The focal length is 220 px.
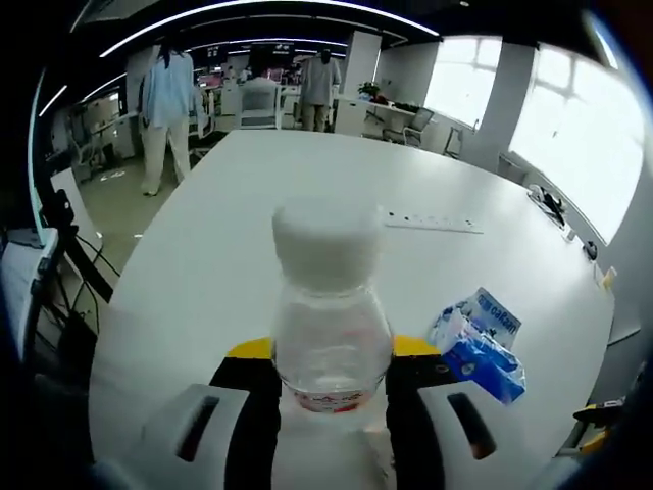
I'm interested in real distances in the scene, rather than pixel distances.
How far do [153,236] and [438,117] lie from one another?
14.542 feet

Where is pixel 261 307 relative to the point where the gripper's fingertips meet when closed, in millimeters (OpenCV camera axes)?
(-83, 26, 115)

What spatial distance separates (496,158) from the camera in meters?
1.32

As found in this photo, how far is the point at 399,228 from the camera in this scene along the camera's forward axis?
398 millimetres

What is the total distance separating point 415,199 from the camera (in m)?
0.50

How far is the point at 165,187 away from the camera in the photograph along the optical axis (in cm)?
172.7

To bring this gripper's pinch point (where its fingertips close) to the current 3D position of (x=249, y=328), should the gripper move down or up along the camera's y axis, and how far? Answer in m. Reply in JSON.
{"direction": "down", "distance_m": 0.045}

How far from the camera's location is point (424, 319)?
10.15 inches

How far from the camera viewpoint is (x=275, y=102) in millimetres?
1886

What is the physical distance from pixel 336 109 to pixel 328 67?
0.73 metres

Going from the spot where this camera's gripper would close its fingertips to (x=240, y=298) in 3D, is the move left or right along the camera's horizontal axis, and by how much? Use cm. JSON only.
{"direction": "left", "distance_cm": 11.2}

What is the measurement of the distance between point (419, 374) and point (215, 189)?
1.565 ft

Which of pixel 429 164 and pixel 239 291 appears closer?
pixel 239 291

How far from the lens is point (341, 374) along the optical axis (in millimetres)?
75

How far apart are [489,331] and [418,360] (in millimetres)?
230

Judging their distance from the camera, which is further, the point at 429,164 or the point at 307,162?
the point at 429,164

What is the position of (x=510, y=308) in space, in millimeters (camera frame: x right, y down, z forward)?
(327, 121, 283)

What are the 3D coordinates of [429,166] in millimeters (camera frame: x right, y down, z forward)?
(363, -290, 726)

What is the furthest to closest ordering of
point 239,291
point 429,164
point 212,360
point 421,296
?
point 429,164 > point 421,296 > point 239,291 > point 212,360

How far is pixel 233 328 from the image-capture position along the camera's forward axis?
212 millimetres

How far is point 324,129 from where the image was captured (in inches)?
101.23

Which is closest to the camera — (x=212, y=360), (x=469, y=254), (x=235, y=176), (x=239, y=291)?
(x=212, y=360)

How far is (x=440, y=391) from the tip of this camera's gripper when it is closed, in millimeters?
80

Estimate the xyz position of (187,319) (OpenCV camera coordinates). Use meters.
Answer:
(-0.177, 0.091, 0.204)

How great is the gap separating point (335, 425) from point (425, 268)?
26.6 cm

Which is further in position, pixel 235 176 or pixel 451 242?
pixel 235 176

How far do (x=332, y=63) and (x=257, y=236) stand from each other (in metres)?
2.57
